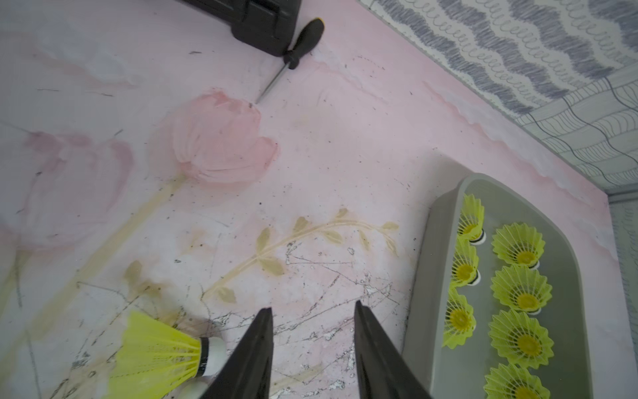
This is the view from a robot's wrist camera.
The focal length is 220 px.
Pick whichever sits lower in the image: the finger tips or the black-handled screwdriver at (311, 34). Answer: the finger tips
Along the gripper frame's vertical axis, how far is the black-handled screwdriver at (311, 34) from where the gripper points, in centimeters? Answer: up: 13 cm
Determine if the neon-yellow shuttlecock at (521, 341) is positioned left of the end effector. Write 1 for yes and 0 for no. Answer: 0
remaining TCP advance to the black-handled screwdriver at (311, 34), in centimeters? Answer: ~30 cm
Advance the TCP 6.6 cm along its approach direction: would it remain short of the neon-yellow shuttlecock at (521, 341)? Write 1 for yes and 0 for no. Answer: 1
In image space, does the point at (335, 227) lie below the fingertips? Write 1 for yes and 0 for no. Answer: 0
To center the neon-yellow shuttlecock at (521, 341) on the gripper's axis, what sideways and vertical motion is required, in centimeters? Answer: right: 28 cm and down: 22 cm
